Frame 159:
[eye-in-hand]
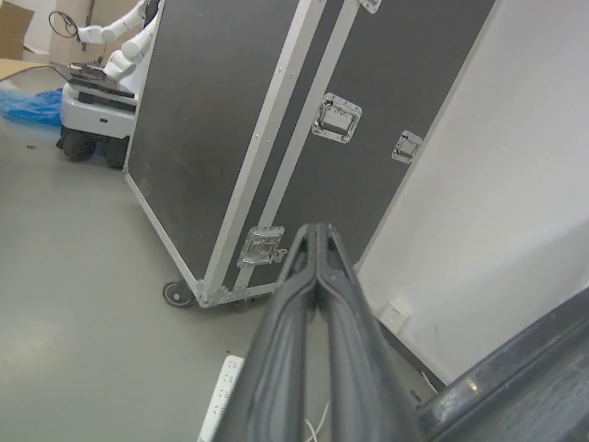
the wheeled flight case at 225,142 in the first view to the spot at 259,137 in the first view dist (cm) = 16.0
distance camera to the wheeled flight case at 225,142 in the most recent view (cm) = 85.1
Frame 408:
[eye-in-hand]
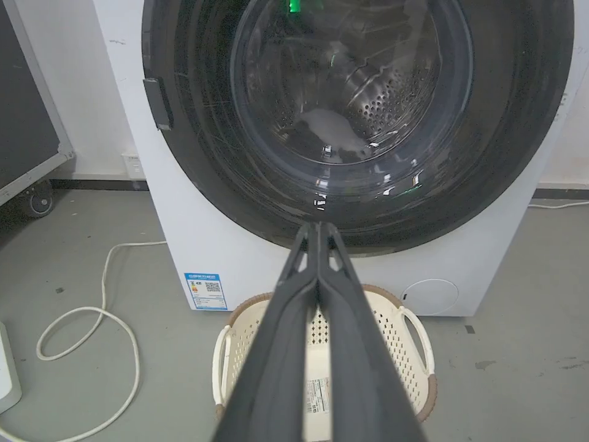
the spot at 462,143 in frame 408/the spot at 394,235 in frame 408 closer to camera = spot at 462,143 in frame 408
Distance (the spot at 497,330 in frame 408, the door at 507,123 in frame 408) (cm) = 49.0
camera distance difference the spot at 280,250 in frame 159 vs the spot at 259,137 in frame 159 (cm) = 24.4
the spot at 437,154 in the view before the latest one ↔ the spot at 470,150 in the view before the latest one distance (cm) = 13.3
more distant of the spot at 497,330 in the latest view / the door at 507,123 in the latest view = spot at 497,330 in the latest view
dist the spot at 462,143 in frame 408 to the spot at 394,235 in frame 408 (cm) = 15.9
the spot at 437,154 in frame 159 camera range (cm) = 119.7
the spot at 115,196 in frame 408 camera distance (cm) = 114.6
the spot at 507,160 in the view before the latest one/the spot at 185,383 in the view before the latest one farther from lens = spot at 507,160 in the view before the latest one
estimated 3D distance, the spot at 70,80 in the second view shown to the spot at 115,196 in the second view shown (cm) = 39.8
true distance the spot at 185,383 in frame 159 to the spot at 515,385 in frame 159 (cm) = 86.6
